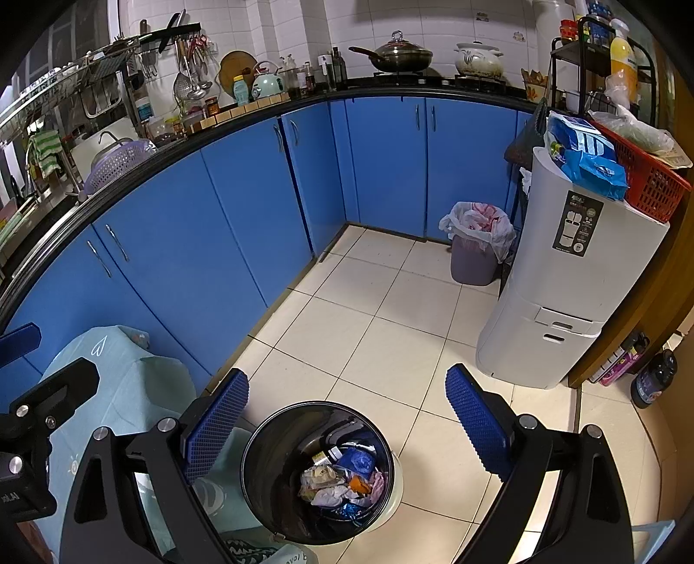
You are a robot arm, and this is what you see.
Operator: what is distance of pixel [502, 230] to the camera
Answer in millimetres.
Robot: 910 mm or so.
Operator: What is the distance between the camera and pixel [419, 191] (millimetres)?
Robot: Estimated at 1165 mm.
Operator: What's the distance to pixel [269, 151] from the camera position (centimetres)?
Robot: Roughly 84.4 cm.
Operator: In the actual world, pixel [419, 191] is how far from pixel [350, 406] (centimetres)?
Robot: My estimate is 97.9 cm.
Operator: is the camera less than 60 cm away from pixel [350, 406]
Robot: no
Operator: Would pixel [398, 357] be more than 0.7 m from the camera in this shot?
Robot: yes
